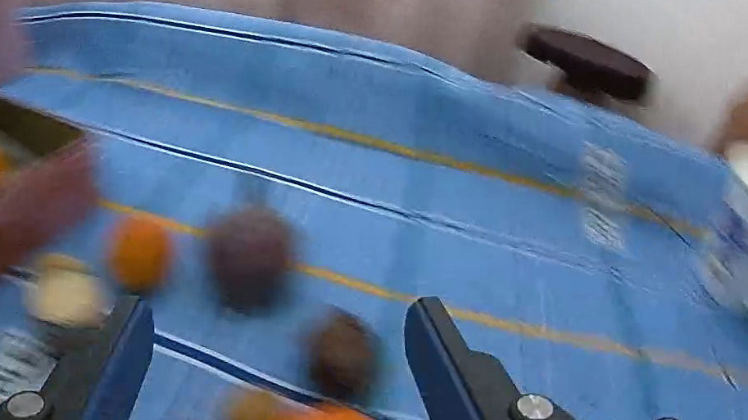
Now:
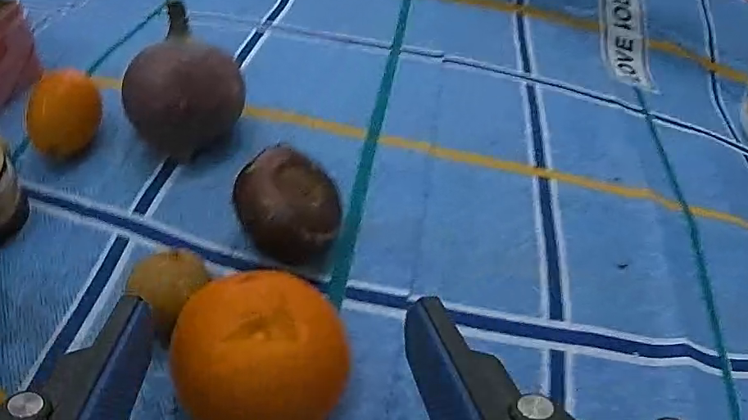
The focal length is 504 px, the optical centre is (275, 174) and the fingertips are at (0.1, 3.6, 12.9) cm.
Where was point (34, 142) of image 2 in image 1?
[115, 275]
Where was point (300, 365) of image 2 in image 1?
out of view
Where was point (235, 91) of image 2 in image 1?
[288, 252]
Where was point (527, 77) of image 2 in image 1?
[517, 242]
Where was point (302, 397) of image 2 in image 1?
out of view
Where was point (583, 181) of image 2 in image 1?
[560, 334]
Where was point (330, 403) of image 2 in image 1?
out of view
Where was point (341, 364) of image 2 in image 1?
out of view
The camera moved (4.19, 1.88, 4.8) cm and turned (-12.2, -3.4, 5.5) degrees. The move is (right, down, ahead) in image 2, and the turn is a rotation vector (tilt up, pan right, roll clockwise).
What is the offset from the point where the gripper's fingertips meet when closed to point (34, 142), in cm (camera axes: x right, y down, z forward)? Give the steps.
Match in image 1: (115, 275)
Lens distortion: too large to triangulate
Depth ≈ 20.0 cm
Right of the camera ≈ -10.4 cm
Down from the camera ≈ -1.4 cm
Offset = (right, down, depth) - fingertips = (-10.4, -1.4, 20.0) - (0.1, 3.6, 12.9) = (-10.5, -5.0, 7.1) cm
Would the fingertips close on that exact spot? no
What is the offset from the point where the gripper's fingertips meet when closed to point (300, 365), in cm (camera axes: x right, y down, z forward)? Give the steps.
Match in image 1: out of view, so can't triangulate
Depth ≈ 11.1 cm
Right of the camera ≈ 0.6 cm
Down from the camera ≈ 4.4 cm
Offset = (right, down, depth) - fingertips = (0.6, 4.4, 11.1) - (0.1, 3.6, 12.9) = (0.5, 0.8, -1.8) cm
Would the fingertips close on that exact spot? yes
